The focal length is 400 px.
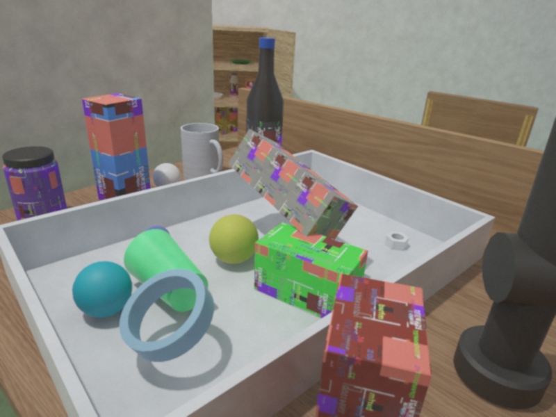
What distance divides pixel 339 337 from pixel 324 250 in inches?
9.67

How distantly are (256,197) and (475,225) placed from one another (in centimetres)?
40.5

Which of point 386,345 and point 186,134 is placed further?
point 186,134

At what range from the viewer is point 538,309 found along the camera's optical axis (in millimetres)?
363

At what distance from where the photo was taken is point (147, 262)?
0.49 meters

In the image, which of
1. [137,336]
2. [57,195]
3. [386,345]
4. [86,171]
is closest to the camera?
[386,345]

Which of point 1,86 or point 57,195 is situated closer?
point 57,195

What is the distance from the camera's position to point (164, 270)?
0.47m

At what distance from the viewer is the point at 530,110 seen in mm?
1499

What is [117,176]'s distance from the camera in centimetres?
68.7

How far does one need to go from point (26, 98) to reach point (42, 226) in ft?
1.33

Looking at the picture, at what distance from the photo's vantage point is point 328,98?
8.907ft

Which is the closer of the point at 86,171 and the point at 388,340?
the point at 388,340

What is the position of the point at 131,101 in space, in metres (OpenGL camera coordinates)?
(-0.247, 0.181, -0.670)

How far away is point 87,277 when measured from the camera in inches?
17.81

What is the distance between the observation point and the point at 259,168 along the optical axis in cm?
60.2

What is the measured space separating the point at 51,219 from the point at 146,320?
21.4cm

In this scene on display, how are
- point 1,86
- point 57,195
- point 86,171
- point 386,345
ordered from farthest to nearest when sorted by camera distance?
point 86,171 > point 1,86 > point 57,195 > point 386,345

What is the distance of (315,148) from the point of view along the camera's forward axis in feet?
3.16

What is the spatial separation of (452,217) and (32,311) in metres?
0.60

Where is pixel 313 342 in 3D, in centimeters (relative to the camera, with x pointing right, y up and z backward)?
(3.4, -12.8, -38.0)

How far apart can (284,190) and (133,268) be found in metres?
0.23

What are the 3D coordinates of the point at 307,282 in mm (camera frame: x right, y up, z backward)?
(36, -91, -490)
